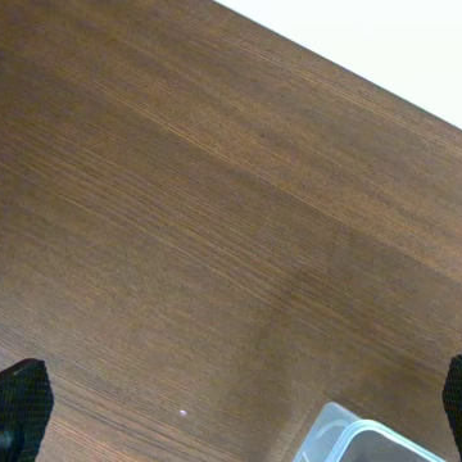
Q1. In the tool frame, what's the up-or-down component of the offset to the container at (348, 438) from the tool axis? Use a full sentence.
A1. Aligning the fingers with the container at (348, 438), as seen in the wrist camera, takes a vertical move of 18.3 centimetres down.

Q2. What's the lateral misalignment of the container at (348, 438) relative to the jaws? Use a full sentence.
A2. Compared with the fingertips, the container at (348, 438) sits off to the side by 6.7 centimetres to the right.

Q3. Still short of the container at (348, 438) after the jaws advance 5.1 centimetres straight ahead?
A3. Yes.

